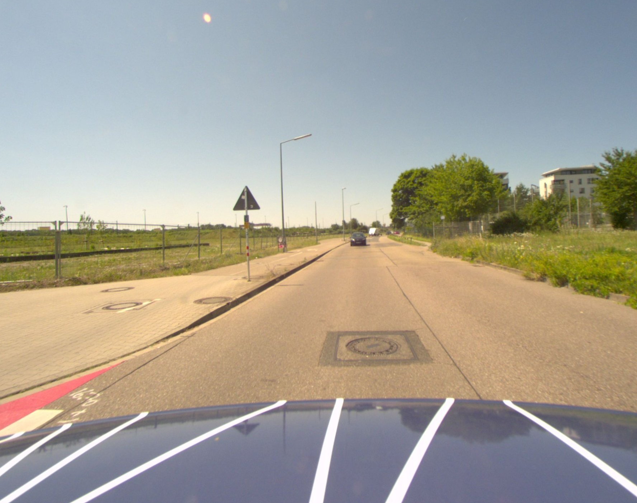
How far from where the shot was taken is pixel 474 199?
79.8 ft

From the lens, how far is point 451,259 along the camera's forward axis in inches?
663

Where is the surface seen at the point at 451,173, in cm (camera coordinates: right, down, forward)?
(1413, -818, 3306)

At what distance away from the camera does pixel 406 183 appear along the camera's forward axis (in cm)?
6357

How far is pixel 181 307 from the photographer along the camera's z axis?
23.9ft

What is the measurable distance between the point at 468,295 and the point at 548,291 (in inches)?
93.4

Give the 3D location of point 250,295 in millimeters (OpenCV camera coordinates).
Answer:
(-1678, 1080, 8394)

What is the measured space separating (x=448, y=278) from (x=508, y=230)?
19309 mm

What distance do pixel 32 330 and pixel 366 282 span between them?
25.4ft

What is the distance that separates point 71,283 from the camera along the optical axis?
35.7ft

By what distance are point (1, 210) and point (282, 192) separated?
2952 centimetres

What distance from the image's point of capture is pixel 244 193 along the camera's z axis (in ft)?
32.2

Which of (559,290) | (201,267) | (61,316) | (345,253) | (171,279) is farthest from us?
(345,253)

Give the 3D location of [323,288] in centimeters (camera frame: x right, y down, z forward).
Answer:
(19, 107, 961)

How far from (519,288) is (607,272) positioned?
6.52 ft

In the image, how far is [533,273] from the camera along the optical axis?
28.7 feet

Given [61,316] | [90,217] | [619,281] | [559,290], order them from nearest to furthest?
[619,281], [61,316], [559,290], [90,217]

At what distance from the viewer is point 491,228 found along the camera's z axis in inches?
1039

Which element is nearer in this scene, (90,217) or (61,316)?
(61,316)

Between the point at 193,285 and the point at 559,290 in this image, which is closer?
the point at 559,290

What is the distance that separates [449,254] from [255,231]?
16.1 metres

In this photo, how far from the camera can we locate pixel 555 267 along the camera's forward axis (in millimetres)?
8459

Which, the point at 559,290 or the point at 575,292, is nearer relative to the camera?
the point at 575,292
